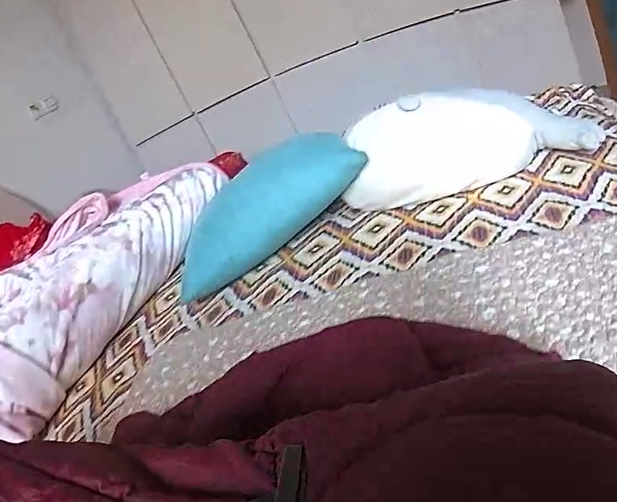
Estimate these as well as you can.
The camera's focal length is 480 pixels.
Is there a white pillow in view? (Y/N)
Y
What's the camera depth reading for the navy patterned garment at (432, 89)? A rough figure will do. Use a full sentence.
I can't find the navy patterned garment in this picture.
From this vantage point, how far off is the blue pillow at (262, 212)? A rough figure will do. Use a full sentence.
The photo places the blue pillow at (262, 212) at a depth of 94 centimeters.
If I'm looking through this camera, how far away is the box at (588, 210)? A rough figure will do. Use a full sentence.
I don't see the box anywhere in the frame.
